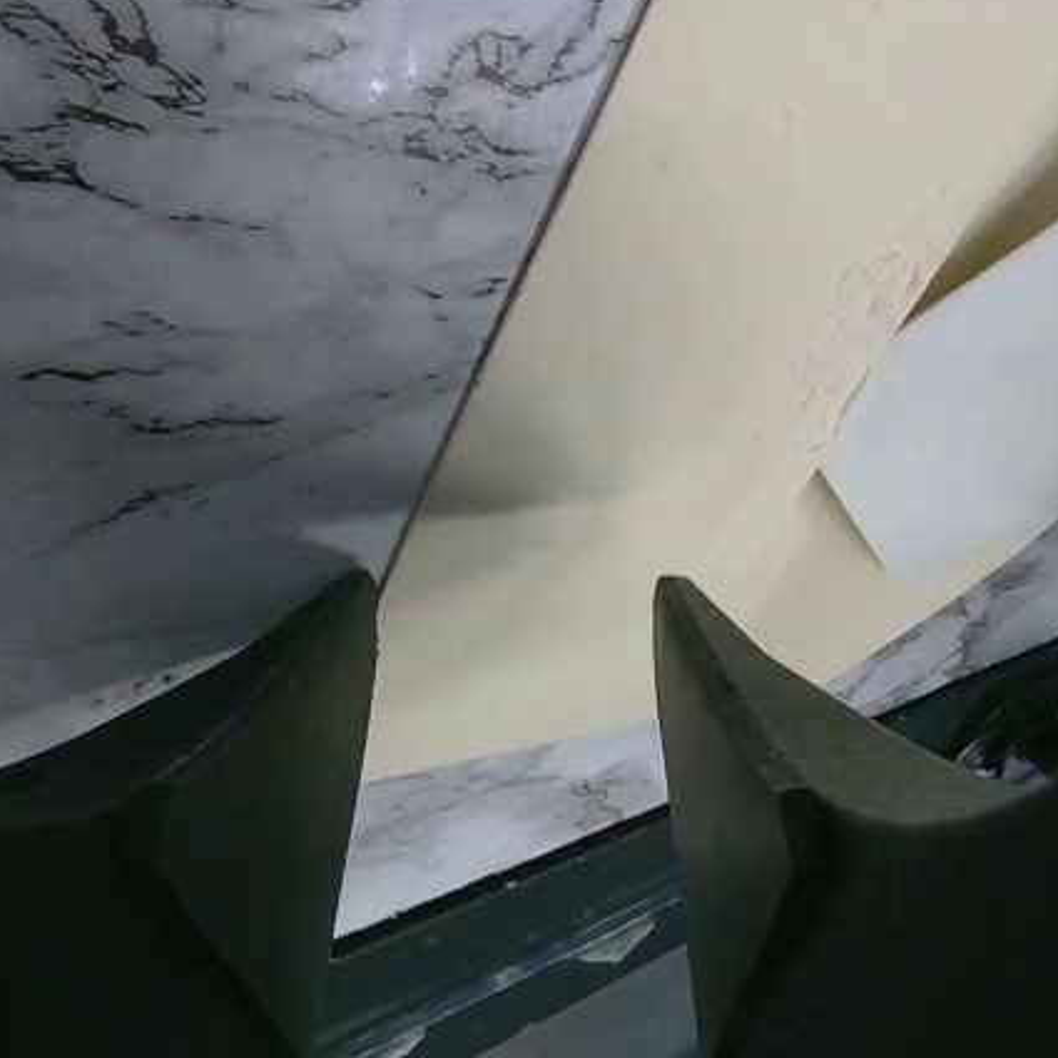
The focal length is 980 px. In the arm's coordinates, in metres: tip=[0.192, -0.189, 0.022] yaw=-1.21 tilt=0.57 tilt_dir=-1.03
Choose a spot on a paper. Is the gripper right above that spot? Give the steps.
Paper: pixel (1021, 399)
Going straight down, the gripper lands at: (468, 538)
Gap right in the picture ≈ 0.116 m
Gap up in the picture ≈ -0.010 m (as if seen from straight overhead; perspective puts the point's pixel above the landing spot)
Picture right, in the arm's axes = (cos(yaw), sin(yaw)) = (cos(-1.21), sin(-1.21)) = (0.353, -0.936)
Picture up, in the arm's axes = (-sin(yaw), cos(yaw)) = (0.936, 0.353)
Move = gap right × picture right + gap up × picture up = 0.116 × (0.353, -0.936) + (-0.010) × (0.936, 0.353) = (0.032, -0.112) m
New position = tip + move = (0.192, -0.189) + (0.032, -0.112) = (0.224, -0.301) m
Length of the move = √(0.032² + (-0.112)²) = 0.116 m
Lined up (within 0.02 m)? 0.116 ≥ 0.02, so no
